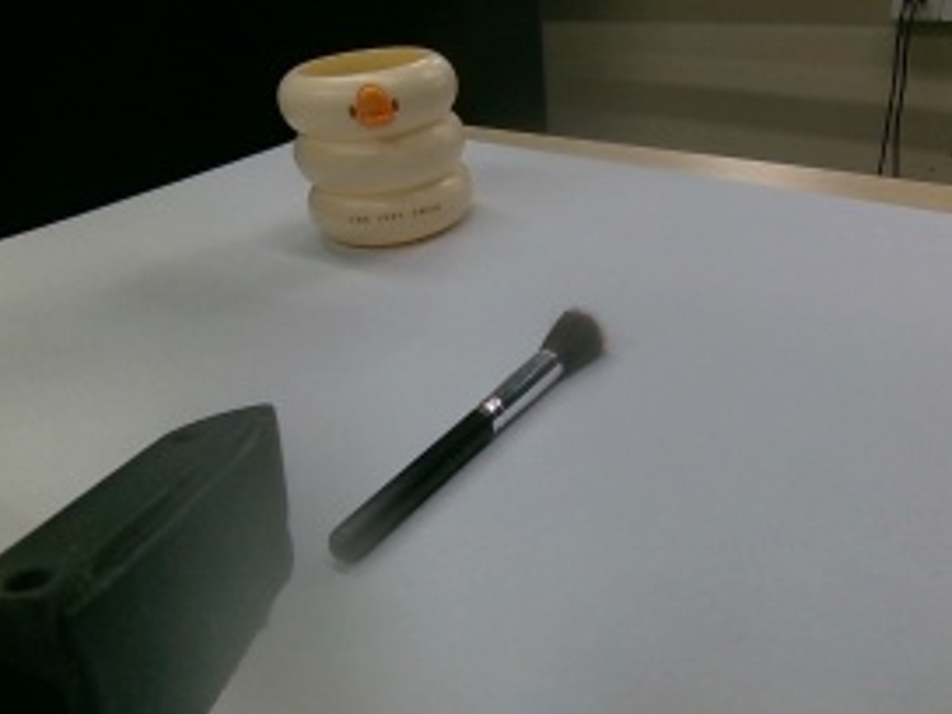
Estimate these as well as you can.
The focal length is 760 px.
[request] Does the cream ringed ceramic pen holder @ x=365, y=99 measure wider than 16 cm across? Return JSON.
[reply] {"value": false}
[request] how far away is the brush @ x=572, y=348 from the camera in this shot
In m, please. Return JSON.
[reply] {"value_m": 0.318}
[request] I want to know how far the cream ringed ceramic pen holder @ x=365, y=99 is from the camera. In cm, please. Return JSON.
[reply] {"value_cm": 40.2}
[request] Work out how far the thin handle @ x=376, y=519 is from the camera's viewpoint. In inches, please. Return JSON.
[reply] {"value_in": 9.6}
